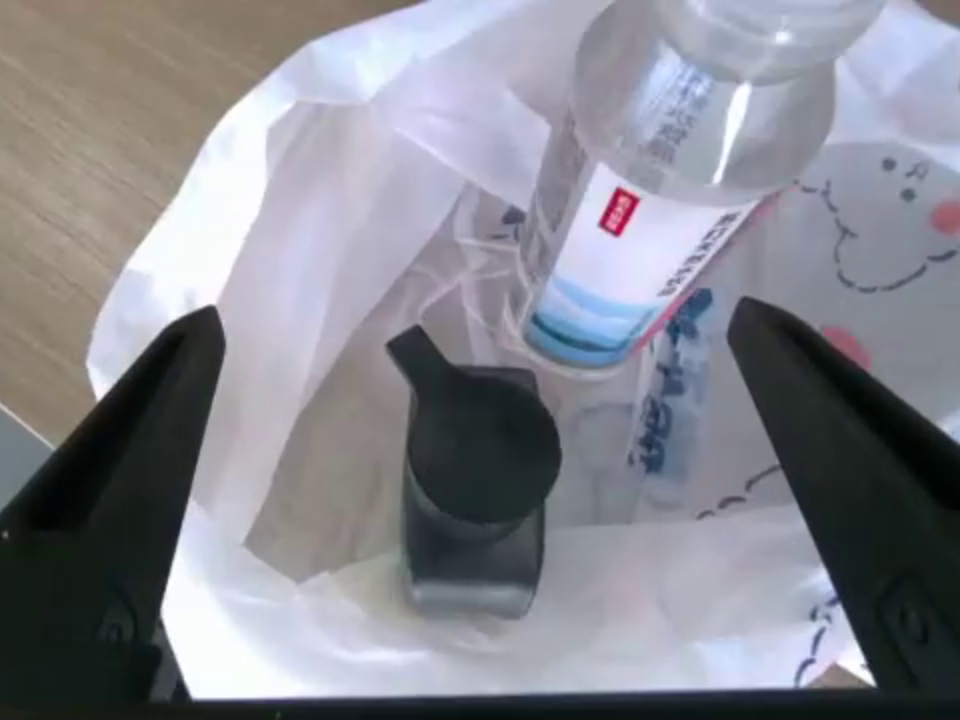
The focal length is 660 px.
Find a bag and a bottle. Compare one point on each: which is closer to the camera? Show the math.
Bag: at (333, 231), depth ≈ 26.1 cm
Bottle: at (693, 129), depth ≈ 13.5 cm
Depths: 13.5 < 26.1
Closer: bottle
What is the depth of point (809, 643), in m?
0.202
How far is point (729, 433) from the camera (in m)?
0.271
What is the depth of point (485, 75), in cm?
26.2
